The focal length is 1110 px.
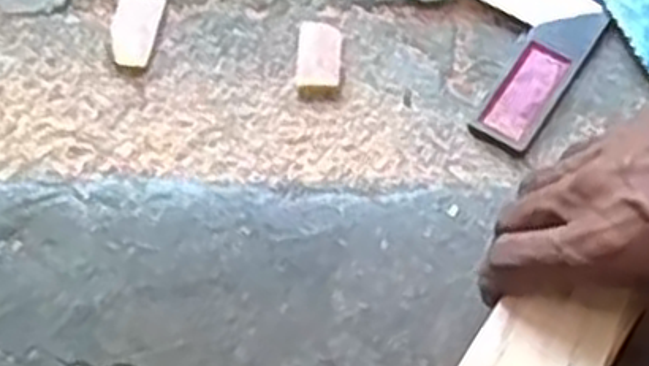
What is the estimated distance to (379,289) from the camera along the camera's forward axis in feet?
1.799

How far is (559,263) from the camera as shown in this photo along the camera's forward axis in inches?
17.69

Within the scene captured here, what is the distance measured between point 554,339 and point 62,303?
24.0cm

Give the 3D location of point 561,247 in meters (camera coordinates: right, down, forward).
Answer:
(0.097, 0.027, 0.449)

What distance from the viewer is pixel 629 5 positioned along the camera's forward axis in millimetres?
728

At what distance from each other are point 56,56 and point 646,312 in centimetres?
45.2

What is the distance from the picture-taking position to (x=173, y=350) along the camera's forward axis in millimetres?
547

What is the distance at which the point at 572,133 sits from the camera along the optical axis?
0.705m

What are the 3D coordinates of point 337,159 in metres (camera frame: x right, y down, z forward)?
(0.009, -0.015, 0.711)

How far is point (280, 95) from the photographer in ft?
2.404

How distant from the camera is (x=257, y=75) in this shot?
29.29 inches

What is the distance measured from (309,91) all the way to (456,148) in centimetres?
10.3

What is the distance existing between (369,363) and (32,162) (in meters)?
0.298

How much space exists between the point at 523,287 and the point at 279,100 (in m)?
0.297

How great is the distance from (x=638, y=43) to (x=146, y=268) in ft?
1.169

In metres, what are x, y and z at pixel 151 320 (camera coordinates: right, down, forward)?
(-0.082, 0.066, 0.553)

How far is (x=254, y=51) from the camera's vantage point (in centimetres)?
75.4

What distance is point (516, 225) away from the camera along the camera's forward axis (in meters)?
0.476
